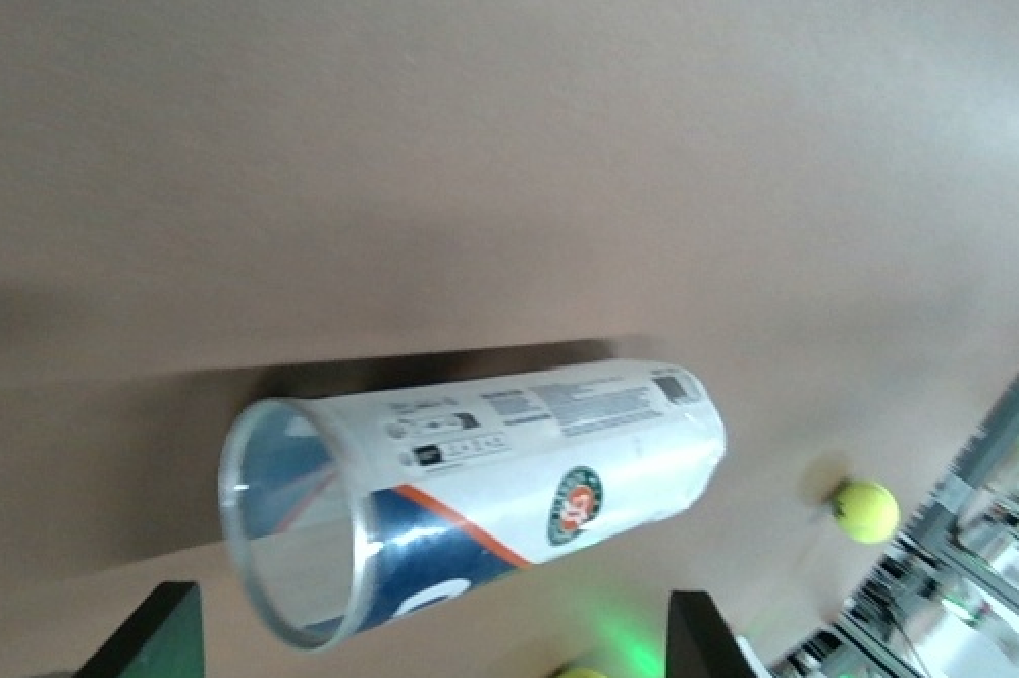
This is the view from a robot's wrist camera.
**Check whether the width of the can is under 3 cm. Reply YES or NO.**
NO.

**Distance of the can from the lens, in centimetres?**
22 cm.

